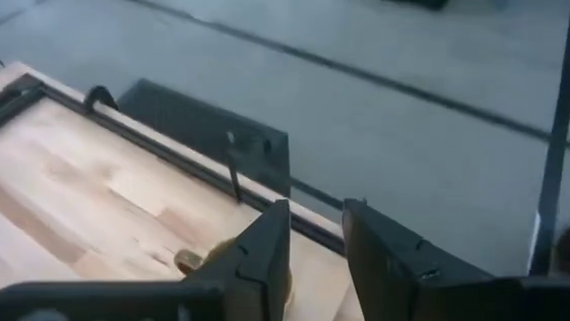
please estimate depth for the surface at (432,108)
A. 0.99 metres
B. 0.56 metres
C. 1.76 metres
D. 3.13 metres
C. 1.76 metres
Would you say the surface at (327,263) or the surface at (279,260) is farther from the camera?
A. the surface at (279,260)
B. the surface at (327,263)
B. the surface at (327,263)
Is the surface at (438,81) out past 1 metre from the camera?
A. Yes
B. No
A. Yes
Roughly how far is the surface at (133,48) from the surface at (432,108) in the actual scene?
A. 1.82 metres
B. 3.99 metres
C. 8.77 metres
A. 1.82 metres
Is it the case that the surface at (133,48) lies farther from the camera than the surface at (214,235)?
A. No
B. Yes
B. Yes
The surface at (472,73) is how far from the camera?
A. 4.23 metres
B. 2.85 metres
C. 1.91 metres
C. 1.91 metres
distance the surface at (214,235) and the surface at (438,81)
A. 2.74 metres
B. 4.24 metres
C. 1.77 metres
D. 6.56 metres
C. 1.77 metres
